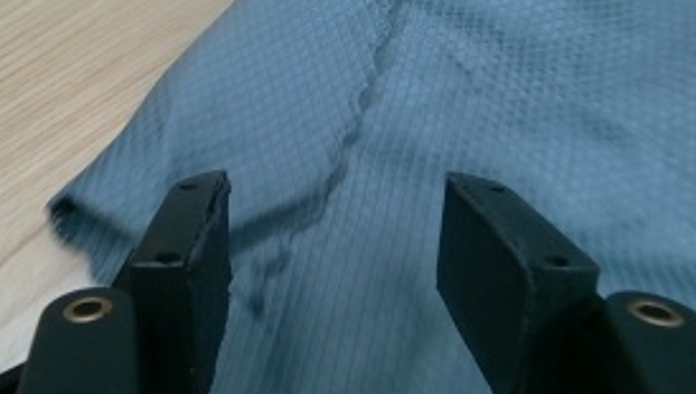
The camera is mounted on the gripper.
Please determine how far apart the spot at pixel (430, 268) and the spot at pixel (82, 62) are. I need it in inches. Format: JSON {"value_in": 4.4}
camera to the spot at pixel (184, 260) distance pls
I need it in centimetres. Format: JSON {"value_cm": 6.9}
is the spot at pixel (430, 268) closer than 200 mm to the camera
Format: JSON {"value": true}
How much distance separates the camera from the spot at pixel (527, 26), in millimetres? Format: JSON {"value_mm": 159}
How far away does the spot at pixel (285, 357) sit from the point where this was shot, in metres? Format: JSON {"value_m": 0.100}
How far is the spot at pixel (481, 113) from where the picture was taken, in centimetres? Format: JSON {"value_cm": 14.6}
